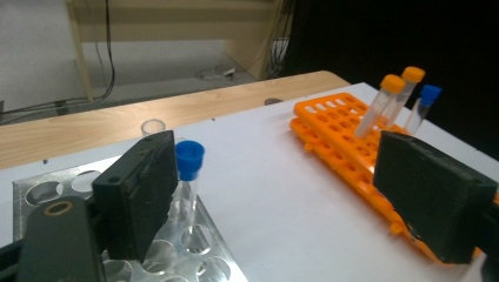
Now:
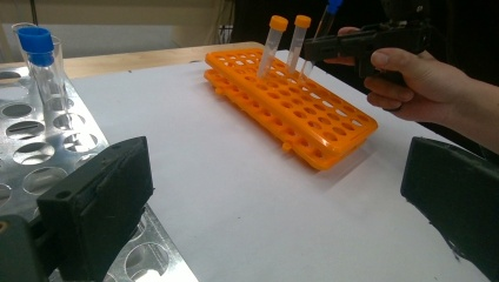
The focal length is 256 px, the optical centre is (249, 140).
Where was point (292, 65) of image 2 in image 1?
[391, 118]
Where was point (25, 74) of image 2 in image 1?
hidden
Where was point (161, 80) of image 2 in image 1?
[245, 129]
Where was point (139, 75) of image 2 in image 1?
[223, 124]
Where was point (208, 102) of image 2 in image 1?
[296, 159]
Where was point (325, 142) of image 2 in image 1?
hidden
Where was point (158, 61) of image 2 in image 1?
[235, 100]
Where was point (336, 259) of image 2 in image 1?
out of view
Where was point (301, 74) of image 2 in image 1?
[403, 129]
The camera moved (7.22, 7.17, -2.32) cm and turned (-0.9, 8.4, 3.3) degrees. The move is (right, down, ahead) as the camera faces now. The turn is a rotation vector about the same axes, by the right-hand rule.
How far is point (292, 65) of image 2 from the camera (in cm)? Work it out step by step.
In image 1: (391, 118)
Lens distortion: small
With the camera's turn undone = (391, 118) rotated by (0.9, -8.4, -3.3) degrees = (344, 109)
Parallax in x = 344 - 292 = 52 px
Pixels from centre = 344 - 249 = 95 px
Depth = (focal length × move right - pixels from centre × move ahead) / parallax = (256 × 7.22 - 95 × (-2.32)) / 52 = (1848.32 - (-220.4)) / 52 = 2068.72 / 52 = 39.8 cm
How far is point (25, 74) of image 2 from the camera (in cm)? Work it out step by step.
In image 1: hidden, so can't triangulate
Depth ≈ 19.9 cm
